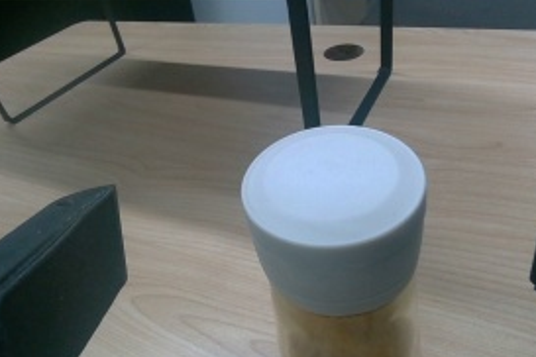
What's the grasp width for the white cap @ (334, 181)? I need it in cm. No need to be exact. 7 centimetres
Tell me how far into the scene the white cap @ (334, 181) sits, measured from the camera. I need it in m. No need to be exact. 0.17 metres
